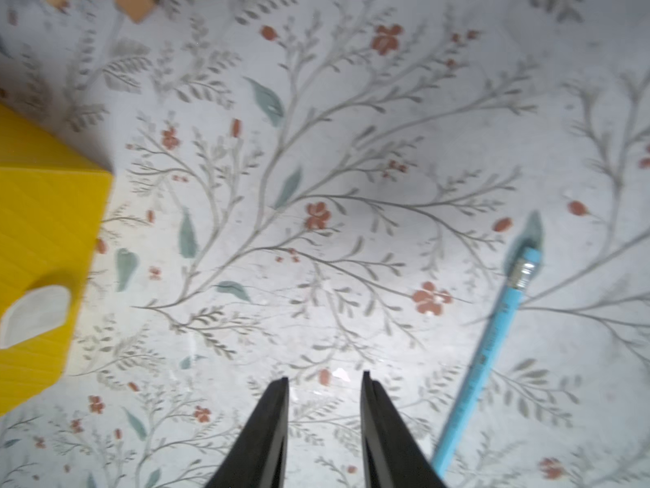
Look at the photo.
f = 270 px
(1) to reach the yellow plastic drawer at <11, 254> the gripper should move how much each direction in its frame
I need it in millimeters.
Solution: left: 180 mm / up: 11 mm / forward: 70 mm
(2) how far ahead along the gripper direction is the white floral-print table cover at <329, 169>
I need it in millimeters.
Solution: around 90 mm
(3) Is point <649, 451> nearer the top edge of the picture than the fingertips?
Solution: no
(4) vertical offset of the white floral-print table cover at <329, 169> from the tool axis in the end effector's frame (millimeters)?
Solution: up: 52 mm
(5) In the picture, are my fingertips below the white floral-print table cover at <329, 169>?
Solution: yes
